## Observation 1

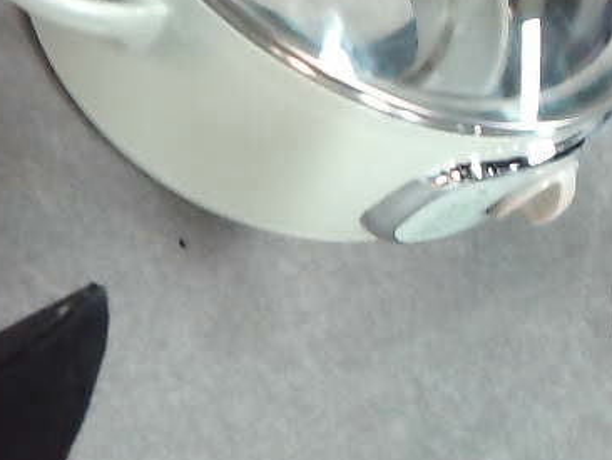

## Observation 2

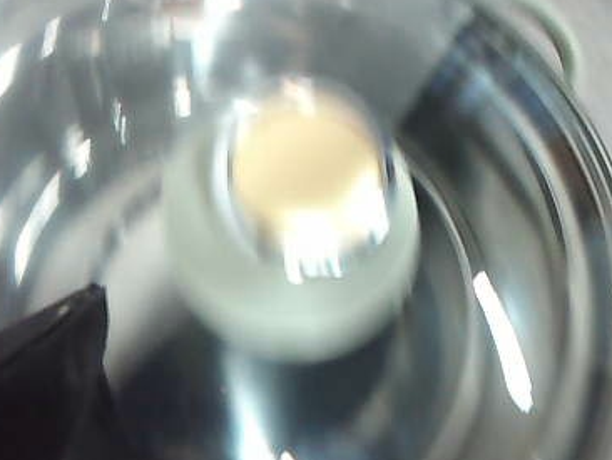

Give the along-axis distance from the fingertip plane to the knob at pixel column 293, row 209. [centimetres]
It's 5.1 cm.
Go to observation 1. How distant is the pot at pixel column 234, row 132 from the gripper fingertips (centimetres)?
12.5 cm from the fingertips.
